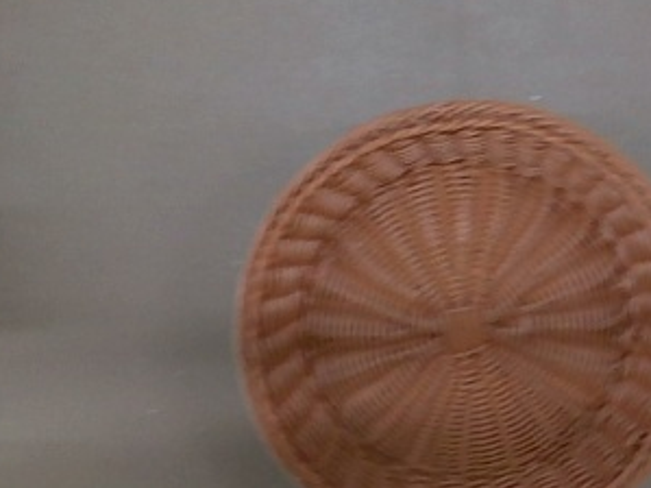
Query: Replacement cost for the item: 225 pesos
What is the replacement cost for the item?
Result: 225 pesos
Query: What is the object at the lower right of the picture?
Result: It is a round woven wicker basket.
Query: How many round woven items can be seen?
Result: Just one
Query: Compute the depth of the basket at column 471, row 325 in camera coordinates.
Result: roughly 567 millimetres
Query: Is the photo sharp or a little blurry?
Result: The photo is a little blurry.
